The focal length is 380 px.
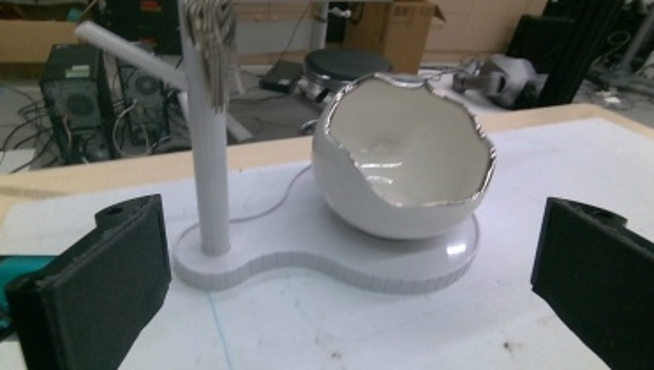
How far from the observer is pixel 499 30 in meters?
3.138

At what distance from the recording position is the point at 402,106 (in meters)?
0.323

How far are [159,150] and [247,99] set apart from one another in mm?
699

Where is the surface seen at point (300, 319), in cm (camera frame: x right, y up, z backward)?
(-1.8, -8.9, -24.9)

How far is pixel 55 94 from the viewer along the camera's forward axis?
1223mm

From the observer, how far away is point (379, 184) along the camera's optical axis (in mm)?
340

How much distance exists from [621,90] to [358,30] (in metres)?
2.152

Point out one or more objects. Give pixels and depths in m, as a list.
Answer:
- bowl [401, 168]: 0.343 m
- post [212, 171]: 0.229 m

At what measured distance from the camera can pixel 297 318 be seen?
0.819 feet

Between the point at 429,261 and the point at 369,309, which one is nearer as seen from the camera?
the point at 369,309

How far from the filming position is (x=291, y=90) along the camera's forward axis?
2284mm

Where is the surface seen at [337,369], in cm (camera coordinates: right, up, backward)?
(0.6, -10.9, -22.5)

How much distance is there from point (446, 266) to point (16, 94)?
2.367 m

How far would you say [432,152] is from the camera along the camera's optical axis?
0.334 metres

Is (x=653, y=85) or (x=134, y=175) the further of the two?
(x=653, y=85)

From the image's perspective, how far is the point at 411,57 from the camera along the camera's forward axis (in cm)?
232.9

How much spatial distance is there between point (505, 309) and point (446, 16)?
9.920 ft

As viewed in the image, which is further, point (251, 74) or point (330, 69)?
point (251, 74)
